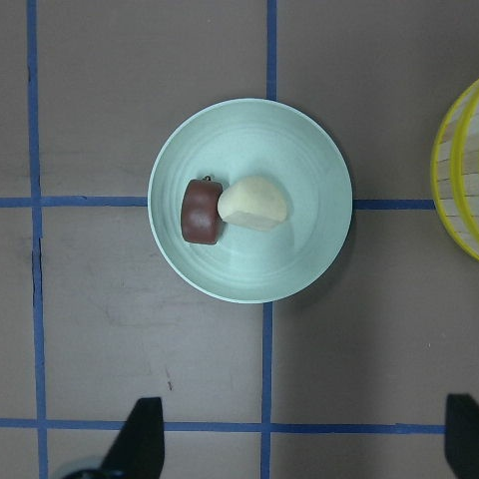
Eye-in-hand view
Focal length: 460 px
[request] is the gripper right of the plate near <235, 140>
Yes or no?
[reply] Yes.
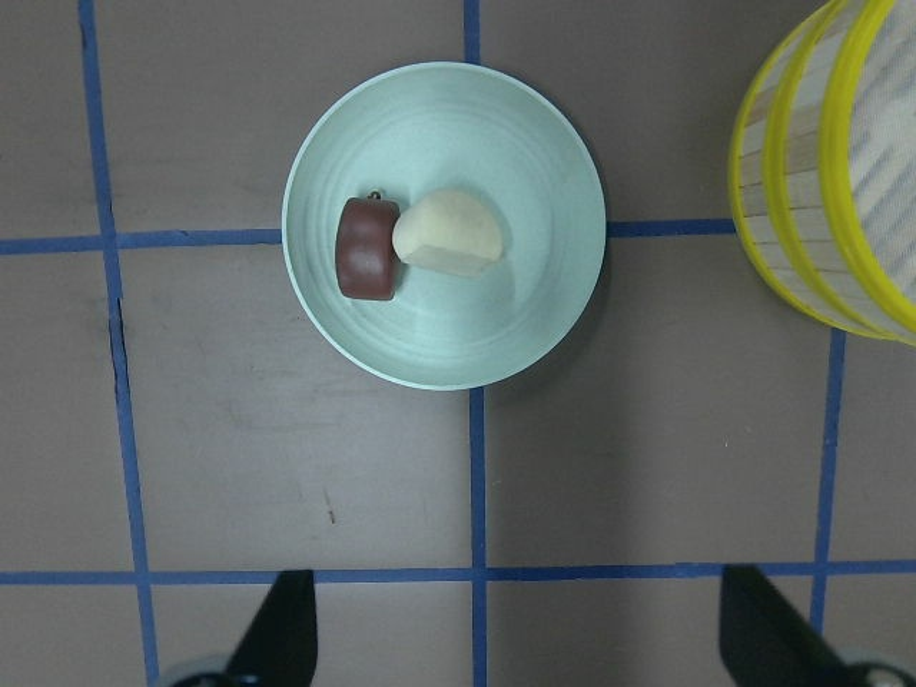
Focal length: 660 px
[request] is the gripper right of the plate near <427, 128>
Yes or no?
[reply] Yes.
